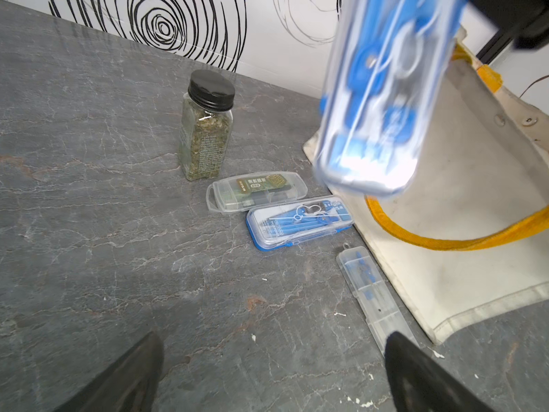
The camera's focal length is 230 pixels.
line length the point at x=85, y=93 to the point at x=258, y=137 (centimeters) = 23
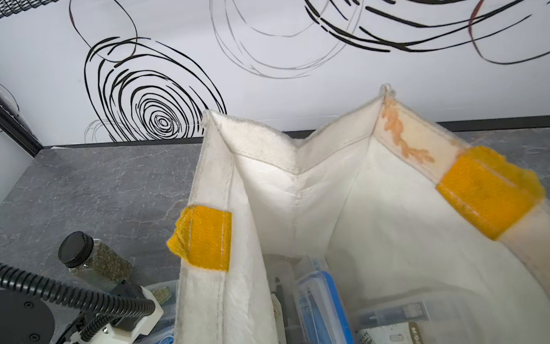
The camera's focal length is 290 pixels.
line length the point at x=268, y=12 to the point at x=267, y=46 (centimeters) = 4
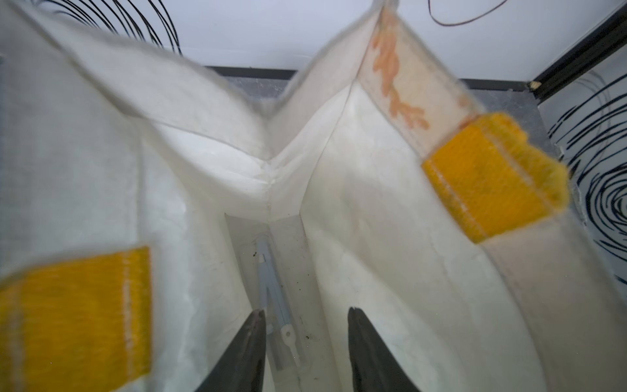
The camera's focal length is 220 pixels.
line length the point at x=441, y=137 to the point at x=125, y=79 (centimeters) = 12
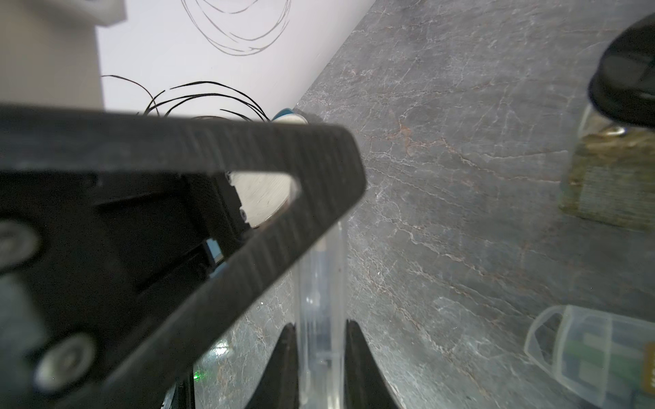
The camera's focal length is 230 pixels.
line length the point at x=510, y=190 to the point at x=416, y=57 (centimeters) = 21
